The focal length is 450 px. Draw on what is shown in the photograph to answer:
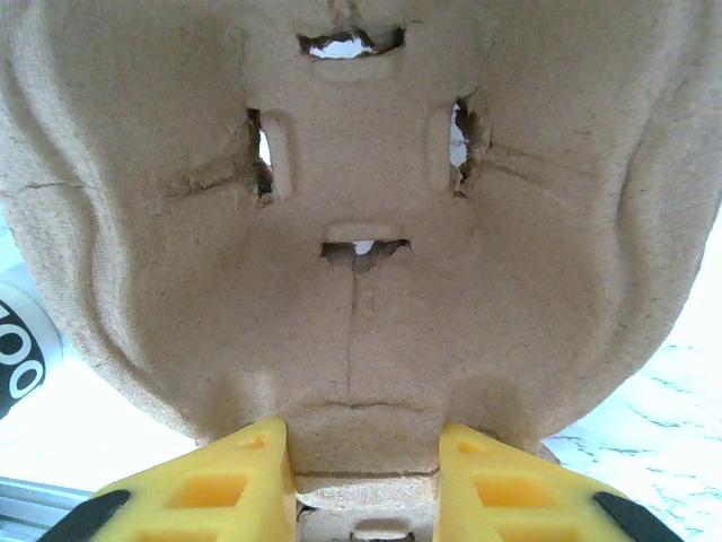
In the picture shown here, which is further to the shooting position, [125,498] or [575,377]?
[575,377]

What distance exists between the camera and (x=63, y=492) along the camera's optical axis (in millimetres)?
311

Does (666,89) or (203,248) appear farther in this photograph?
(203,248)

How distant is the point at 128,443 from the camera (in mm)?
257

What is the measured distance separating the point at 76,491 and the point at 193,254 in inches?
12.17

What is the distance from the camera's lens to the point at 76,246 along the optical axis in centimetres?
7.2

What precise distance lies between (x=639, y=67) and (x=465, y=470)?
0.216 ft

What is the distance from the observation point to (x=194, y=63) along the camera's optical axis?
8.1cm

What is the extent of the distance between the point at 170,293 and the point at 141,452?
21.6 centimetres

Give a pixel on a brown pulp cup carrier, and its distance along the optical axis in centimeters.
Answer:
(361, 203), 10.3 centimeters

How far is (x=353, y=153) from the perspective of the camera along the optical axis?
0.10 metres

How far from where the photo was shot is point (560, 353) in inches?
3.43

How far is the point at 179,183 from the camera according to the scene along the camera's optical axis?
0.278ft

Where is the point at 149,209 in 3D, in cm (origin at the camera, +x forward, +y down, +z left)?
(7.9, -1.2, 3.8)

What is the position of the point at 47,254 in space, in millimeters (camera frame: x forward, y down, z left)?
(71, -3, 51)

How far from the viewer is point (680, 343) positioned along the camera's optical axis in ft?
0.45

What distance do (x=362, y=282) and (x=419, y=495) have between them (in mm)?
47
